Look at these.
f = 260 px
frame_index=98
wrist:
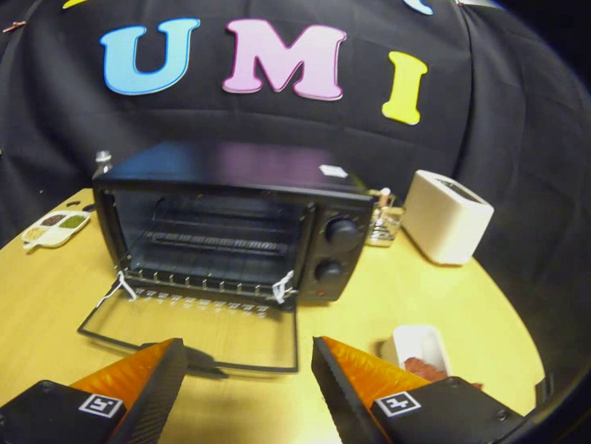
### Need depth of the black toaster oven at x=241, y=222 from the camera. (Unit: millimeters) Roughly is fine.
roughly 452 millimeters

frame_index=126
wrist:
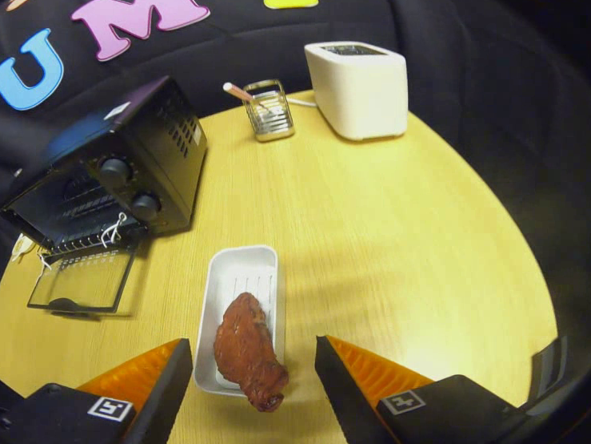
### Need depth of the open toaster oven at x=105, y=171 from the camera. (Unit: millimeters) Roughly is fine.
roughly 221 millimeters

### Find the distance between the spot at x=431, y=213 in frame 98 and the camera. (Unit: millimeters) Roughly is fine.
roughly 512 millimeters

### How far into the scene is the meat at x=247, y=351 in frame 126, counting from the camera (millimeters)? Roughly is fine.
roughly 175 millimeters

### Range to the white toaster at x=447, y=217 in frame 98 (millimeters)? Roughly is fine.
roughly 458 millimeters

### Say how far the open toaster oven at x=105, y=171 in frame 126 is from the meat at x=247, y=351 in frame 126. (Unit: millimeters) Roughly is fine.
roughly 249 millimeters

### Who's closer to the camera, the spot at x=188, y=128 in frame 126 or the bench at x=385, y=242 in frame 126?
the bench at x=385, y=242 in frame 126

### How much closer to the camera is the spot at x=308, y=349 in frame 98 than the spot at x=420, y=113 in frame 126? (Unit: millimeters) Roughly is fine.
468 millimeters

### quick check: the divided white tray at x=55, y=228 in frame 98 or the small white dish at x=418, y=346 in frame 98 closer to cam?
the small white dish

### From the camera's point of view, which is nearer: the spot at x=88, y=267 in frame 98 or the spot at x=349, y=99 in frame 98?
the spot at x=88, y=267 in frame 98

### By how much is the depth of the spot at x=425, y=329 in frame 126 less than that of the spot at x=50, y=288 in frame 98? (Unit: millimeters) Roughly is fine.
77 millimeters

